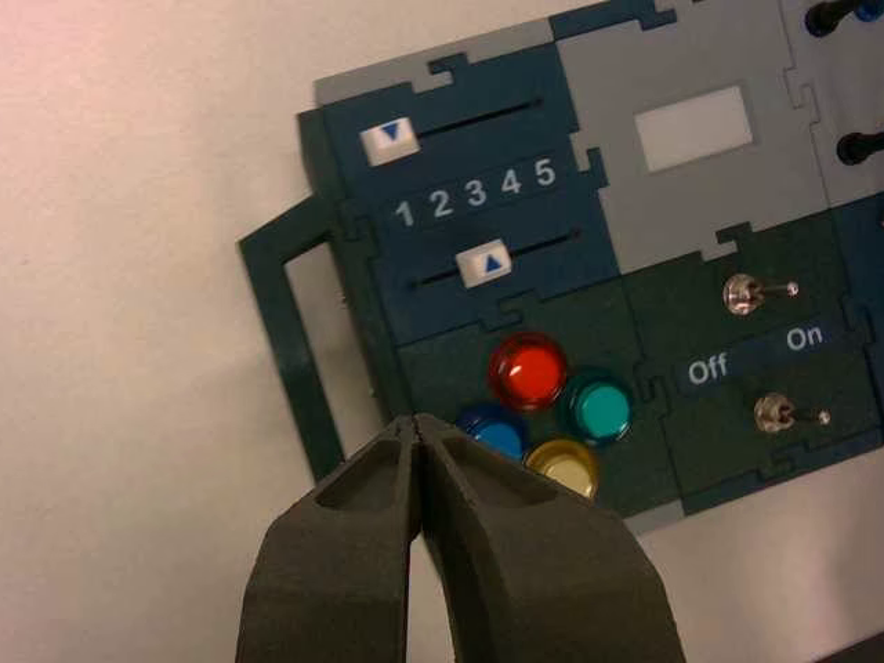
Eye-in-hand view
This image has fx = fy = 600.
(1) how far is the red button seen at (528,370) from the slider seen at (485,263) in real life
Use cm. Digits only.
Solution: 4.6
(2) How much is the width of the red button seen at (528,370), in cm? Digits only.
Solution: 3.1
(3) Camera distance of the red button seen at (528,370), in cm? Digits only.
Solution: 23.5
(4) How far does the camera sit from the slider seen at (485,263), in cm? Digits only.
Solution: 22.7
